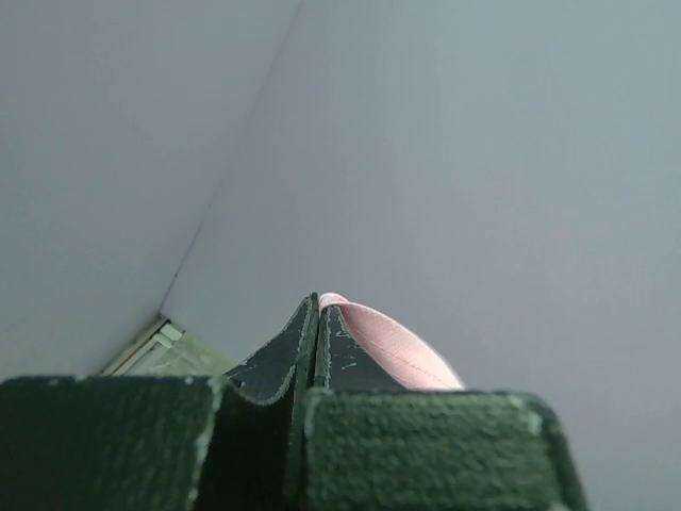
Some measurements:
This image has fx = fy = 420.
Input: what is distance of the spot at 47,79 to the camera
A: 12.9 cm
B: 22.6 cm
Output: B
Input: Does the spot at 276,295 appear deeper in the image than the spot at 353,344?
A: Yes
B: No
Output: A
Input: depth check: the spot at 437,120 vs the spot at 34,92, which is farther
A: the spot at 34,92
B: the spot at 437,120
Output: B
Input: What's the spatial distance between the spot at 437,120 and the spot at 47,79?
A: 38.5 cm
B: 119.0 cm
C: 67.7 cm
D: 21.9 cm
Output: A
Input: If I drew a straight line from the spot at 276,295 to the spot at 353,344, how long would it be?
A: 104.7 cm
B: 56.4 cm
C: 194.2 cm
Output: B
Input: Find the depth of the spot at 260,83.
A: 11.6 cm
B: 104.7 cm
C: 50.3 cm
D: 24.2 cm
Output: C
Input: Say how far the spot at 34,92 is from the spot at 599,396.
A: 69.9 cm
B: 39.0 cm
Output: A
